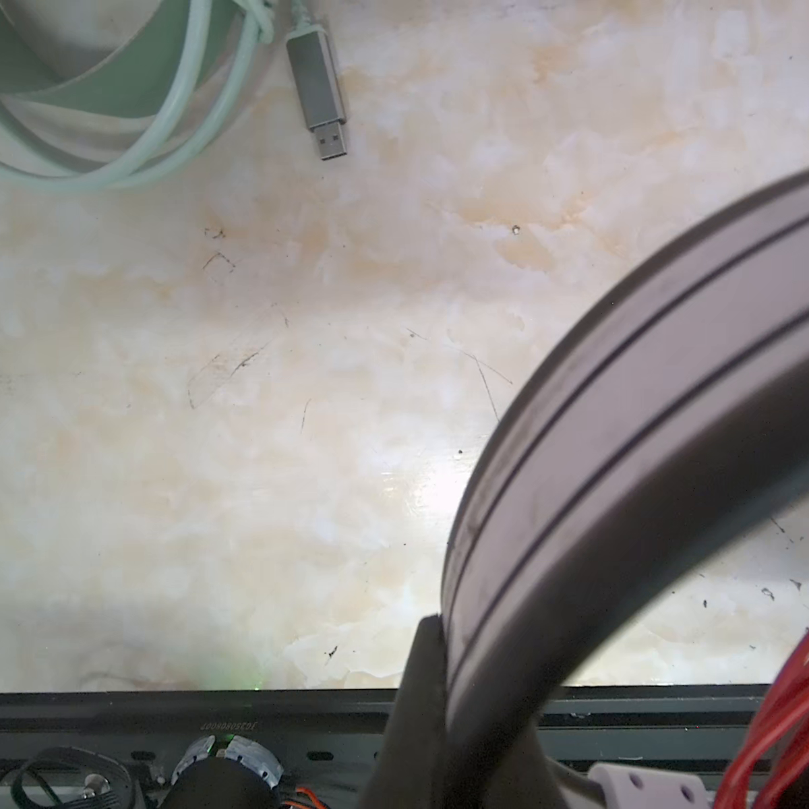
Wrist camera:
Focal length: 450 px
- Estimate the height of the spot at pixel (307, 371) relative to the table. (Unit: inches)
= 0.0
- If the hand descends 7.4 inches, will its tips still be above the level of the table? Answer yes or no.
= no
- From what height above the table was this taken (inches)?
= 8.5
